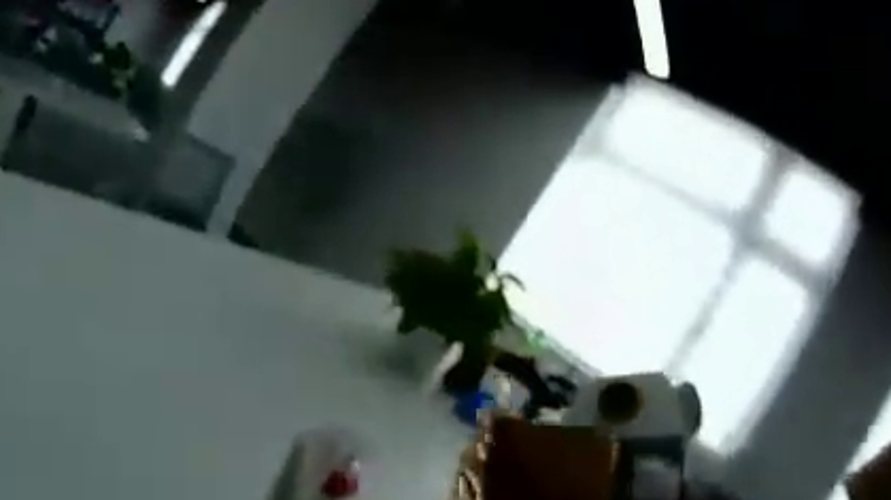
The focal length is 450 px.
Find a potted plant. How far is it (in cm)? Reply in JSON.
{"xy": [447, 294], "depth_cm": 111.3}
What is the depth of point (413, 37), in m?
3.012
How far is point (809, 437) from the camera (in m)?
1.788
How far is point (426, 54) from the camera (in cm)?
294.5
